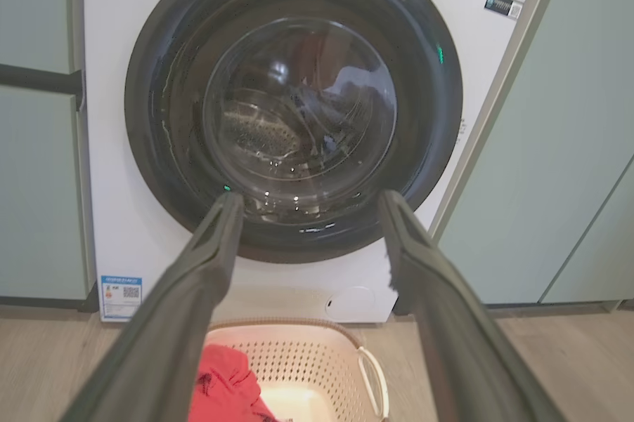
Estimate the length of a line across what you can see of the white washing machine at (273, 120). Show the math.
Actual size ~ 59.4 cm
Edges: (88, 120), (474, 120)
Size in pixels = 474 - 88 = 386 px
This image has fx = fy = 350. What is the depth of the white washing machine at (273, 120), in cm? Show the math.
Depth = focal length * actual size / size in pixels = 350 * 59.4 / 386 = 53.9 cm
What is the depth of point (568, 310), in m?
1.068
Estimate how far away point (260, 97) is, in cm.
52.7
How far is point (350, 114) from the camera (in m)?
0.559
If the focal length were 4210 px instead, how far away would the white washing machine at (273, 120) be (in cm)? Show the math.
Depth = focal length * actual size / size in pixels = 4210 * 59.4 / 386 = 647.9 cm
